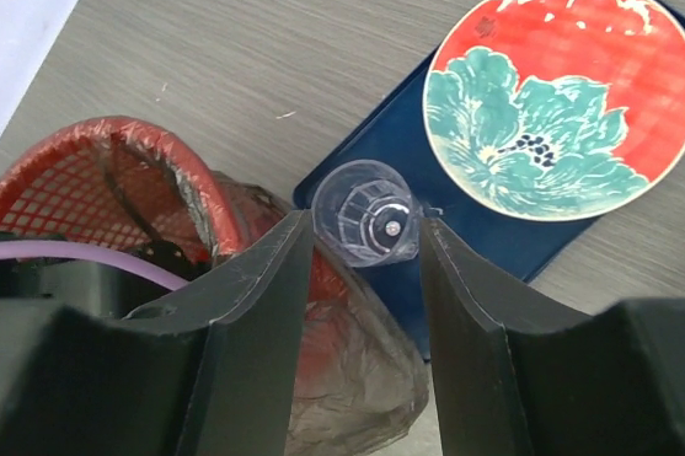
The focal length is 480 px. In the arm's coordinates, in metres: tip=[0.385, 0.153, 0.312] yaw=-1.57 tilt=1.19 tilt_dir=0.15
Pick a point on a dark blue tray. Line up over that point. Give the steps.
Dark blue tray: pixel (519, 245)
Where the gripper would land: (485, 279)
Error right in the image ≈ 0.030 m
Error up in the image ≈ 0.028 m
Image right, in the arm's axes = (cos(yaw), sin(yaw)) = (cos(-1.57), sin(-1.57)) = (0.001, -1.000)
Image up, in the arm's axes = (-sin(yaw), cos(yaw)) = (1.000, 0.001)
Move = error right * image right + error up * image up = 0.030 * (0.001, -1.000) + 0.028 * (1.000, 0.001) = (0.028, -0.030) m
Goal = tip + move = (0.385, 0.153) + (0.028, -0.030) = (0.413, 0.123) m
Length of the move = sqrt(0.028^2 + (-0.030)^2) = 0.041 m
Lined up already (within 0.02 m)? 0.041 >= 0.02, so no
